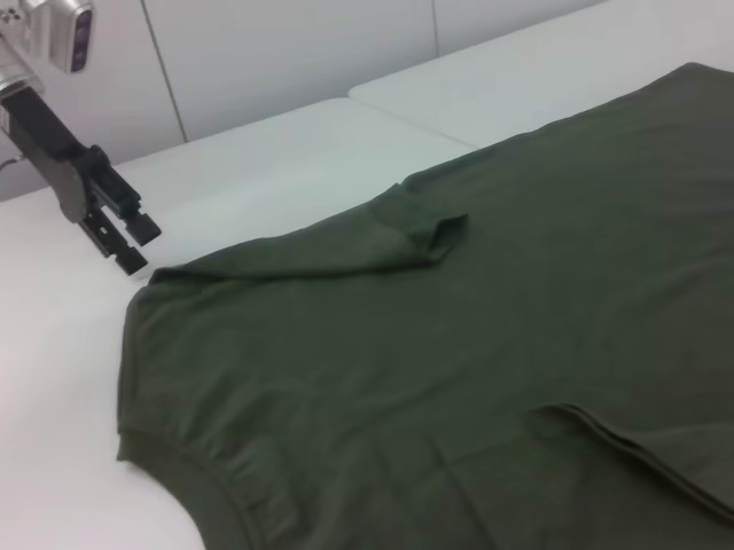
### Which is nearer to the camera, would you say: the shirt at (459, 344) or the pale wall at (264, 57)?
shirt

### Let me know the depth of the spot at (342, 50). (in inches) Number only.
38.8

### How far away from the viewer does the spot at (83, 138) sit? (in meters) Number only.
0.866

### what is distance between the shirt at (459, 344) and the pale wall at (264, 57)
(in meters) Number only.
0.627

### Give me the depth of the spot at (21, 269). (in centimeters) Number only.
64.0

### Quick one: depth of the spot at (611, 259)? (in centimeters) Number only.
50.7

